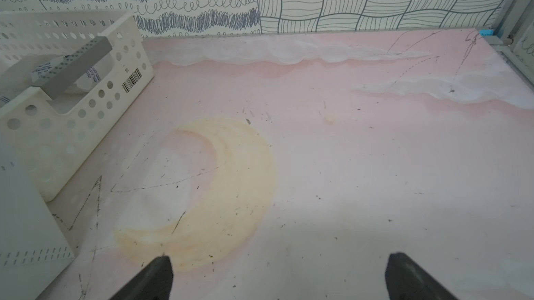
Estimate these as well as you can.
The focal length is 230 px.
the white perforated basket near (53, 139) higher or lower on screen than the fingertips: Higher
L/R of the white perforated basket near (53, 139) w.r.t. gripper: Left
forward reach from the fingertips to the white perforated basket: 11.7 cm
